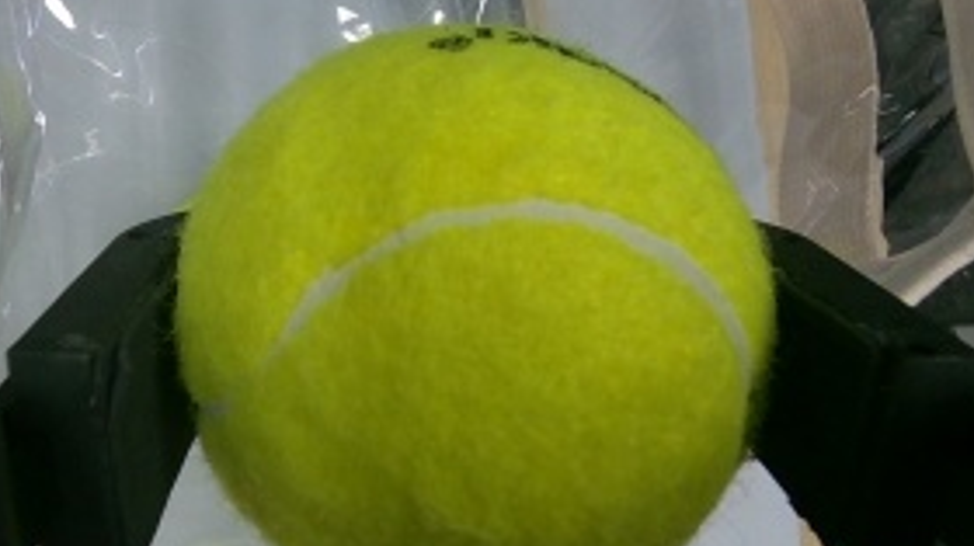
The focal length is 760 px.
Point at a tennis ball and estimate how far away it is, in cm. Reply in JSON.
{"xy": [478, 279], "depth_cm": 6.3}
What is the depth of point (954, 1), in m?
0.18
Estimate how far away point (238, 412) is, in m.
0.07
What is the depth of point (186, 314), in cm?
7.7
